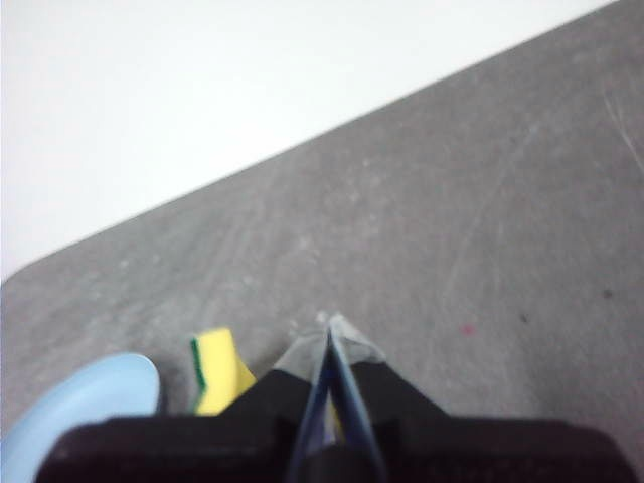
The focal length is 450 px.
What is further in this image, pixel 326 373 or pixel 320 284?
pixel 320 284

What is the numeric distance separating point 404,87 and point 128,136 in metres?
0.493

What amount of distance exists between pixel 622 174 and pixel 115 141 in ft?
2.580

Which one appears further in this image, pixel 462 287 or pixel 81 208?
pixel 81 208

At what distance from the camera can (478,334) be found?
31.1 cm

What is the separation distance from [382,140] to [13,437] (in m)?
0.555

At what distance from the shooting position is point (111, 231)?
36.48 inches

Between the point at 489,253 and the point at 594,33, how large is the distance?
0.426 m

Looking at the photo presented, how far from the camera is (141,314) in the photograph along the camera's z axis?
0.568m

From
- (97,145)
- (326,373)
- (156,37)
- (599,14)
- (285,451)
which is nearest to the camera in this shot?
(285,451)

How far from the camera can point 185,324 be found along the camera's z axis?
502 mm

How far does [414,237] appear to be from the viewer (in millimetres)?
432

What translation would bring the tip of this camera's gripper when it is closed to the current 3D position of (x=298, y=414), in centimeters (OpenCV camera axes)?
(-0.5, 0.5, -5.4)

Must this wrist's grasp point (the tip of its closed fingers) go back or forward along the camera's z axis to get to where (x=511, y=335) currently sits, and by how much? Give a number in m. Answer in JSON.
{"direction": "forward", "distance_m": 0.165}

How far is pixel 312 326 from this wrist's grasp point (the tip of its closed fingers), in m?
0.271

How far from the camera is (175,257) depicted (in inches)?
26.21

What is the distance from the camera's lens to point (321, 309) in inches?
16.24

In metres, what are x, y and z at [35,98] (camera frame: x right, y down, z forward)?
(-0.510, -0.247, 0.789)

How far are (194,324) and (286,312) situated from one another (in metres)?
0.122

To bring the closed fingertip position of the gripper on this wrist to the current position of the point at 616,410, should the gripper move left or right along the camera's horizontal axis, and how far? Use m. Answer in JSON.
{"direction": "right", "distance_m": 0.148}

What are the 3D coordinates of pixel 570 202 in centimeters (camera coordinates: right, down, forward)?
(19.5, -3.0, 37.1)

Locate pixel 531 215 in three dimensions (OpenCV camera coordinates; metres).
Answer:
(0.168, -0.020, 0.380)

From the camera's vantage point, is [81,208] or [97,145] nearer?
[97,145]

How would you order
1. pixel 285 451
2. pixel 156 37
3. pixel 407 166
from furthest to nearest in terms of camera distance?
pixel 156 37
pixel 407 166
pixel 285 451

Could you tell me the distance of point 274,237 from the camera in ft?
1.863

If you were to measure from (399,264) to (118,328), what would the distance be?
37.5 cm

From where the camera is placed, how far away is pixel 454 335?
32.0 centimetres
